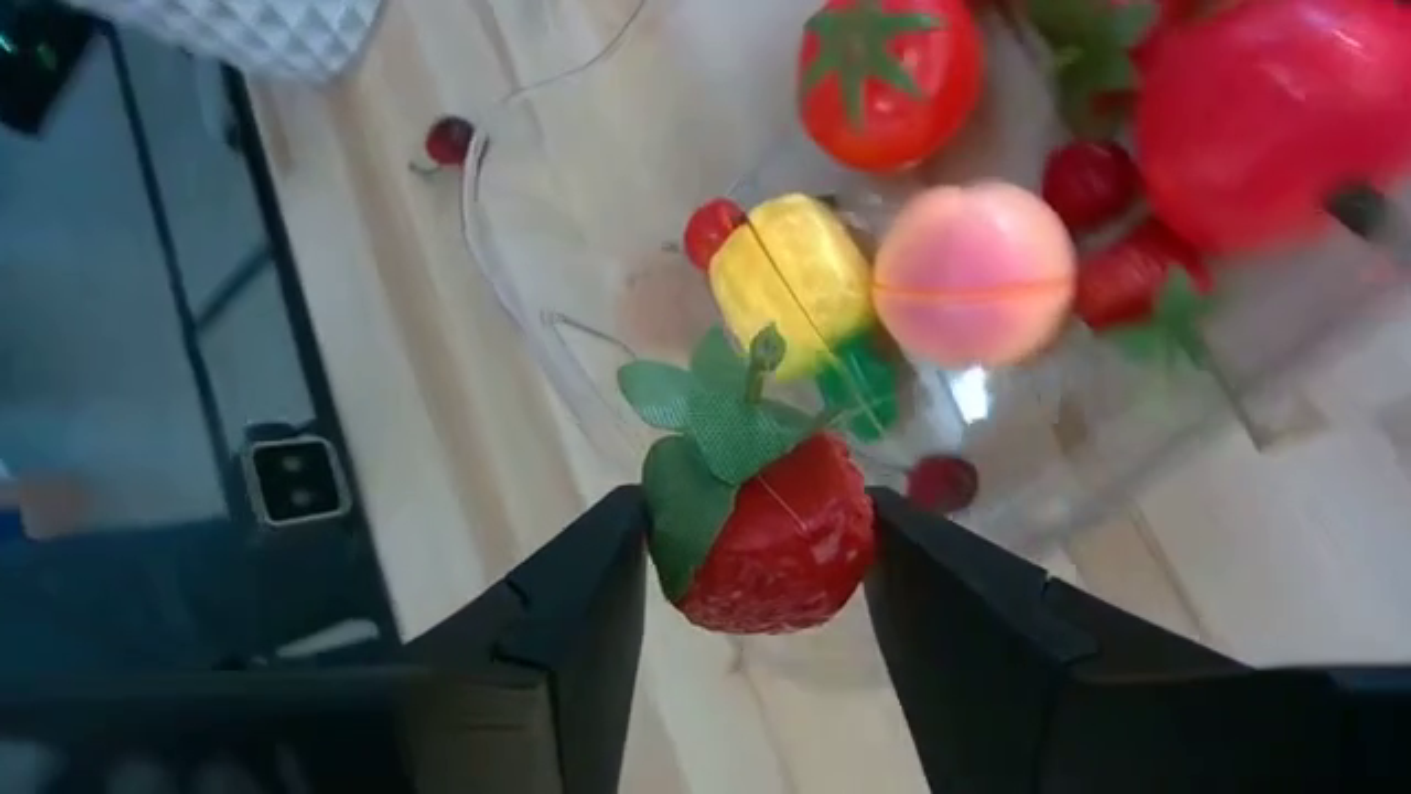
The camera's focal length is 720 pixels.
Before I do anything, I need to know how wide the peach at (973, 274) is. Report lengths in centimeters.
5.1 cm
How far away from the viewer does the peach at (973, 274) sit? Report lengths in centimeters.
18.5 cm
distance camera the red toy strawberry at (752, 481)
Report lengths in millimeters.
95 mm
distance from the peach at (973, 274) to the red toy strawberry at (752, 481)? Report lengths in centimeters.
11.8 cm
